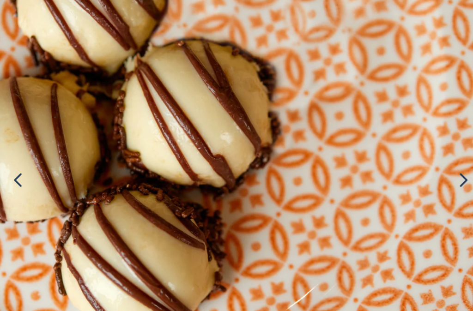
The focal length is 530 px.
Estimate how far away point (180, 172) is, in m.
0.123
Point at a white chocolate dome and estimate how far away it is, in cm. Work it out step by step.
Position in the image: (136, 258)
Opposite edges: (62, 251), (217, 265)
Apparent span = sqrt((217 - 62)**2 + (265 - 251)**2) = 156 px
Physical span ~ 3.3 cm
Distance = focal length * physical span / apparent span = 530 * 3.3 / 156 = 11.2 cm
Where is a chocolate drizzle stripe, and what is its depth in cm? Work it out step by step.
Position in the image: (33, 143)
Opposite edges: (10, 79), (62, 211)
Apparent span = sqrt((62 - 10)**2 + (211 - 79)**2) = 142 px
Physical span ~ 3.1 cm
Distance = focal length * physical span / apparent span = 530 * 3.1 / 142 = 11.6 cm
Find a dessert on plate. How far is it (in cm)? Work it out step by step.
Position in the image: (195, 114)
Opposite edges: (116, 114), (275, 119)
Apparent span = sqrt((275 - 116)**2 + (119 - 114)**2) = 159 px
Physical span ~ 3.6 cm
Distance = focal length * physical span / apparent span = 530 * 3.6 / 159 = 12.0 cm
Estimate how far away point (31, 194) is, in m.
0.118
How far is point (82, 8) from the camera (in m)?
0.120
